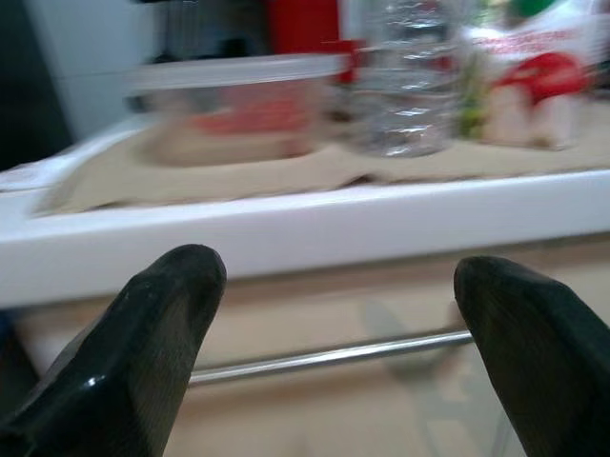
**Tell me the distance from the viewpoint to the point at [289, 216]. A rough figure will do.**
19 centimeters

**How far off is the point at [404, 443] from whoever took this picture? A rough figure will do.**
29 centimeters

**Can you tell how far the cream cupboard door near [324, 358] is from the camera? A rough figure will do.**
23 centimeters

**What distance separates the point at [310, 212] from the camera? A rough figure will do.**
19 centimeters

